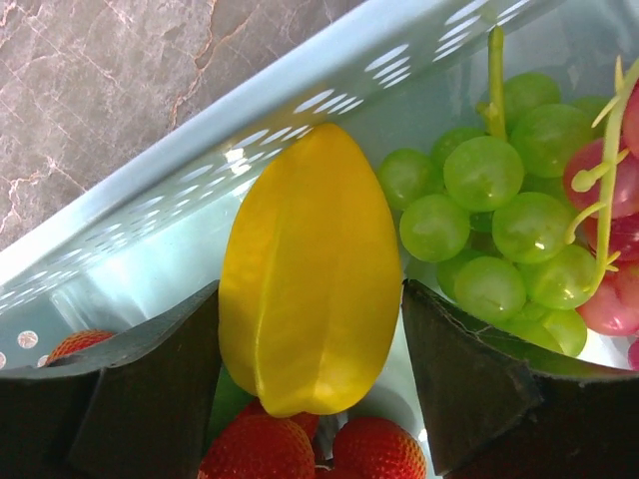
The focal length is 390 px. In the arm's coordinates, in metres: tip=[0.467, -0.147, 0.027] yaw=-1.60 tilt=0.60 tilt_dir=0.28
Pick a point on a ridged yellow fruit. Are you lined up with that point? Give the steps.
Ridged yellow fruit: pixel (309, 269)
Spot straight below the gripper: (314, 284)
Error right in the picture ≈ 0.006 m
Error up in the picture ≈ 0.021 m
Picture right, in the arm's axes = (cos(yaw), sin(yaw)) = (cos(-1.60), sin(-1.60)) = (-0.029, -1.000)
Picture up, in the arm's axes = (-sin(yaw), cos(yaw)) = (1.000, -0.029)
Move = error right × picture right + error up × picture up = 0.006 × (-0.029, -1.000) + 0.021 × (1.000, -0.029) = (0.021, -0.007) m
New position = tip + move = (0.467, -0.147) + (0.021, -0.007) = (0.488, -0.154) m
Distance to move = √(0.021² + (-0.007)²) = 0.022 m
Lined up (within 0.02 m)? 0.022 ≥ 0.02, so no
